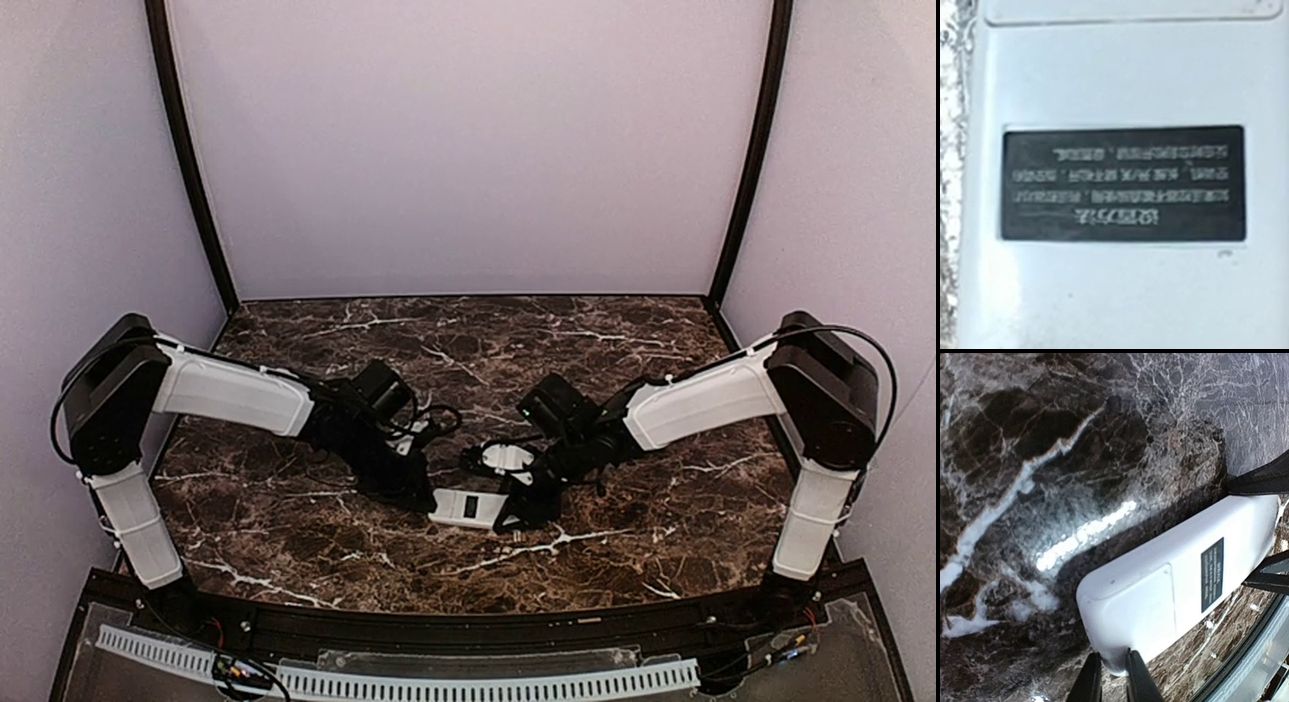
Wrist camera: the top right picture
- camera-to-point at column 1261, row 157 distance: 87 millimeters.
- depth of the dark rectangular label at column 1126, row 184: 90 millimeters.
- the dark rectangular label at column 1126, row 184–the remote control at column 1133, row 218 distance: 5 millimeters.
